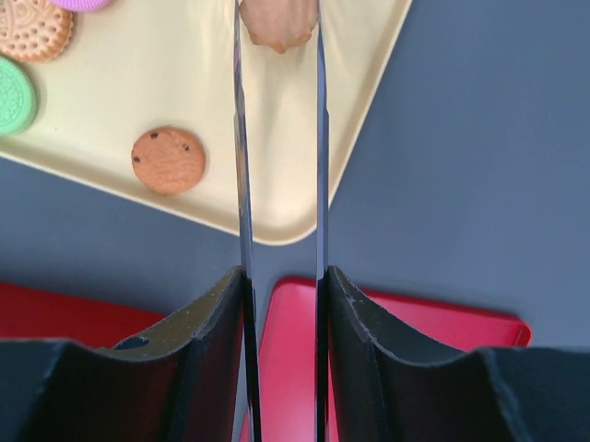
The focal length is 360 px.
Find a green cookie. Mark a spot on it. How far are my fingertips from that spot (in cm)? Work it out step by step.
Where the fingertips would meet: pixel (286, 273), depth ~ 14.9 cm
Green cookie: pixel (17, 91), depth ~ 20.1 cm
Forward = object depth - fingertip depth = 20.1 - 14.9 = 5.2 cm
Right of the fingertips ~ -15.3 cm
Down from the fingertips ~ -9.5 cm
Straight-line distance = sqrt(forward**2 + right**2 + down**2) = sqrt(5.2**2 + (-15.3)**2 + (-9.5)**2) = 18.7 cm
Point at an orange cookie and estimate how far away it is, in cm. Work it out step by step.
Location: (167, 156)
Edge pixels: (144, 135), (194, 185)
Span in the image = sqrt((194 - 144)**2 + (185 - 135)**2) = 71 px
Actual span ~ 4.1 cm
Depth = focal length * actual span / span in the image = 360 * 4.1 / 71 = 20.8 cm
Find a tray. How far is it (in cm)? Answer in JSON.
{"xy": [146, 64], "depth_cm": 20.9}
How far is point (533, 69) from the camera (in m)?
0.23
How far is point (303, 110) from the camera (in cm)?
22.3
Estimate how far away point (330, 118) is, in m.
0.23
